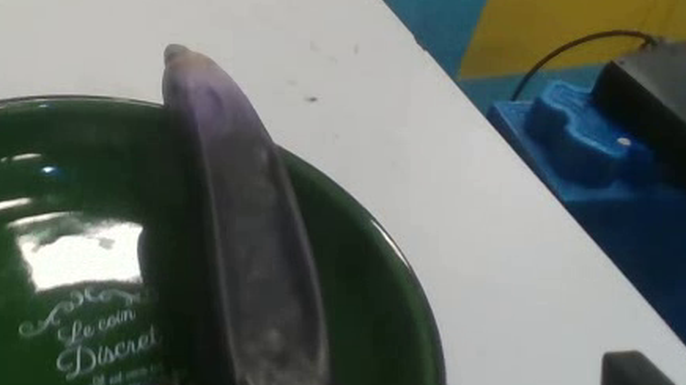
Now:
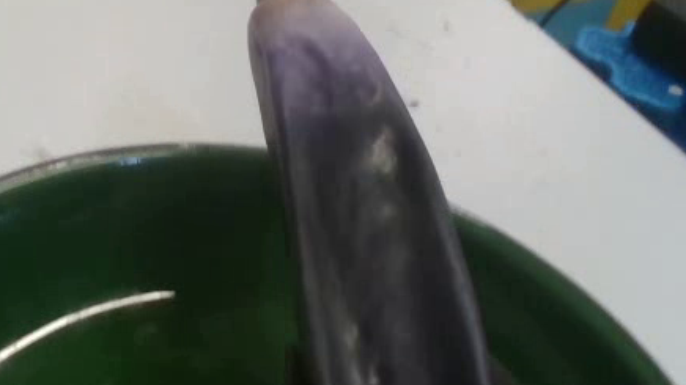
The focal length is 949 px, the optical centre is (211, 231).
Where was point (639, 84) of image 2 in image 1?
[592, 132]
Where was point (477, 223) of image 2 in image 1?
[309, 169]
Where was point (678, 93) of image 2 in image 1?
[626, 143]
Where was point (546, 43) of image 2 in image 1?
[434, 67]
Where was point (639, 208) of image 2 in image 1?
[467, 188]
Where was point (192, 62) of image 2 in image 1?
[149, 53]
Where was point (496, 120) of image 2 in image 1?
[374, 117]
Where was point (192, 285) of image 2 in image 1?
[108, 195]
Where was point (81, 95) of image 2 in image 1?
[58, 67]
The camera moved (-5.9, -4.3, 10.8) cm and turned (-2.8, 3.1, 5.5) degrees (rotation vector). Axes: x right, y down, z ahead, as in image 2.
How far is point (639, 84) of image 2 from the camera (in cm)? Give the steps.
Same point in image 1: (592, 132)
Lens distortion: small
With the camera's turn undone = (592, 132) rotated by (2.8, -3.1, -5.5) degrees = (523, 54)
Parallax in x = 523 - 639 = -116 px
Pixels from centre = 523 - 211 = 312 px
Depth = (focal length * move right - pixels from centre * move ahead) / parallax = (949 * (-5.9) - 312 * 10.8) / (-116) = (-5599.1 - 3369.6) / (-116) = -8968.7 / (-116) = 77.3 cm
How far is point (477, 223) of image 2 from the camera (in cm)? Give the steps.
Same point in image 1: (309, 169)
Lens distortion: small
With the camera's turn undone = (309, 169) rotated by (2.8, -3.1, -5.5) degrees = (249, 116)
Parallax in x = 249 - 477 = -228 px
Pixels from centre = 249 - 211 = 38 px
Depth = (focal length * move right - pixels from centre * move ahead) / parallax = (949 * (-5.9) - 38 * 10.8) / (-228) = (-5599.1 - 410.4) / (-228) = -6009.5 / (-228) = 26.4 cm
